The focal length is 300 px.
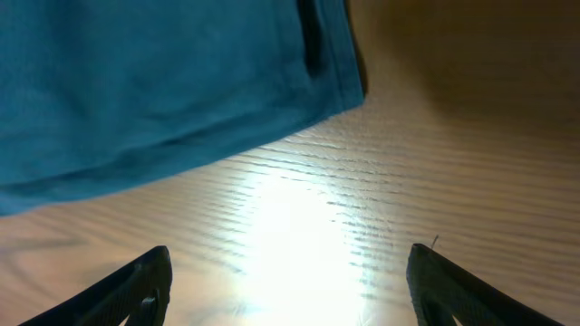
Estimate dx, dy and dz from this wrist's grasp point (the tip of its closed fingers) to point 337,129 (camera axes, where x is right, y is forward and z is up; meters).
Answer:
(0.027, 0.065, 0.052)

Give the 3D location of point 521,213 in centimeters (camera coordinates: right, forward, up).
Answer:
(11.7, 14.6, -2.6)

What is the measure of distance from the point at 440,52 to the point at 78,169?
0.796 feet

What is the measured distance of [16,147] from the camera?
0.723 feet

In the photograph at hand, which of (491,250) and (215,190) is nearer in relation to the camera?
(491,250)

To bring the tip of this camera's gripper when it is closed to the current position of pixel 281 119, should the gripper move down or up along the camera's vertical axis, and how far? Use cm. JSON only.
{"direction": "up", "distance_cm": 5.8}

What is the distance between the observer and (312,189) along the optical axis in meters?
0.172

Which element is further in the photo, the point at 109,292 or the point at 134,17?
the point at 134,17

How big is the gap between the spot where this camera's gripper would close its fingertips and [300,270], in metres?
0.099

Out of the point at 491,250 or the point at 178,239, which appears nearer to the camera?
the point at 491,250

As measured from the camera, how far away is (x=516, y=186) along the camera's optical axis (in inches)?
5.64

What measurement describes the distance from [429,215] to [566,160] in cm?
6.5

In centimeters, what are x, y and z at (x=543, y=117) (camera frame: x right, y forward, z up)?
(11.8, 13.4, 2.0)

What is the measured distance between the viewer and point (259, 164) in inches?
6.95

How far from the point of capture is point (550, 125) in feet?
0.439

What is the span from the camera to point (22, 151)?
0.722 ft

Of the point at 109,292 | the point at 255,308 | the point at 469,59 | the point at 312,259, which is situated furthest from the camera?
the point at 255,308

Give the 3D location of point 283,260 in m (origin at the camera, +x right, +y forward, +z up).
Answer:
(-0.003, 0.188, -0.063)

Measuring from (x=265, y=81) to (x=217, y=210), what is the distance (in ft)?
0.291

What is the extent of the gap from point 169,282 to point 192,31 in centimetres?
13.5

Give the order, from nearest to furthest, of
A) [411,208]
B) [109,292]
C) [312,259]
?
[109,292], [411,208], [312,259]

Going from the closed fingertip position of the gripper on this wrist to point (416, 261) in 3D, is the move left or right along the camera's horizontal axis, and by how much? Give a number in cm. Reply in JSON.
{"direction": "right", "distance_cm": 4.0}

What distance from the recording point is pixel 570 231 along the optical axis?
142 millimetres

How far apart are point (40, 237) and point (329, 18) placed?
11.20 inches

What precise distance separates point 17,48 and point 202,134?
146mm

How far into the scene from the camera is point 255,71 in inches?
6.42

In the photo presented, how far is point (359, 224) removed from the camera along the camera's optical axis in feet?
0.555
